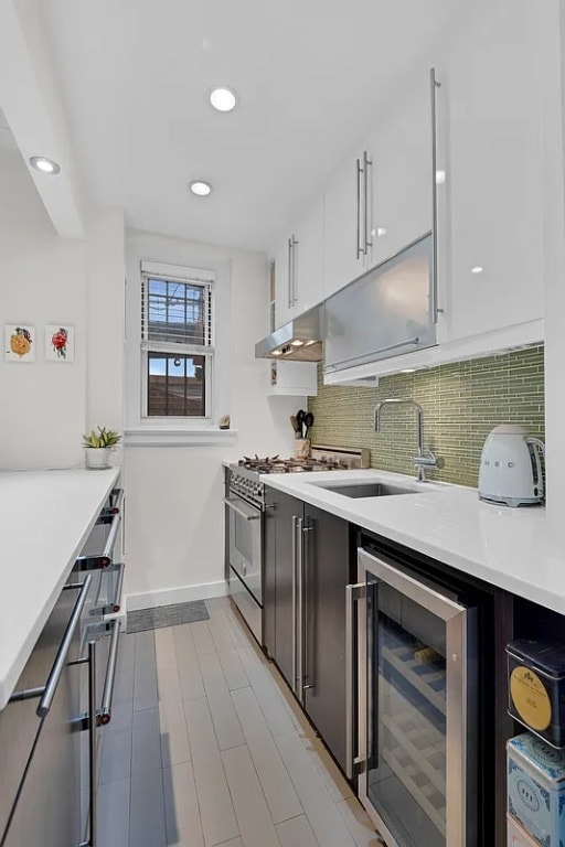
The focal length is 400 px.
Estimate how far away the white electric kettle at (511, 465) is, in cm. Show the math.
Edges: (512, 424), (512, 507)
Real span ≈ 25.7 cm
Apparent span = 507 − 424 = 83 px
Distance from the camera = focal length × real span / apparent span = 400 × 25.7 / 83 = 123.9 cm
